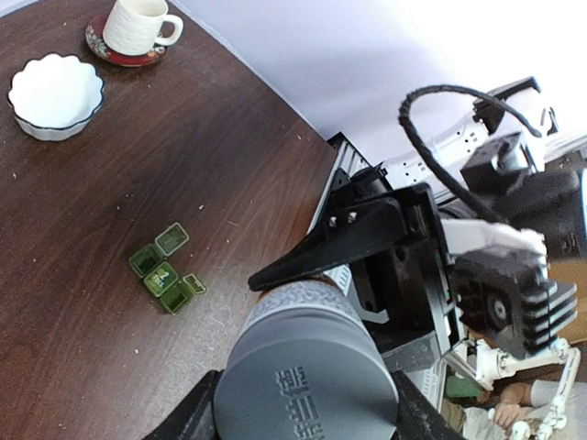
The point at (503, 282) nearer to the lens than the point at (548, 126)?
Yes
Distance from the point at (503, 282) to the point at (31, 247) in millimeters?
It's about 417 mm.
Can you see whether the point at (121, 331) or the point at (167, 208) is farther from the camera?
Farther: the point at (167, 208)
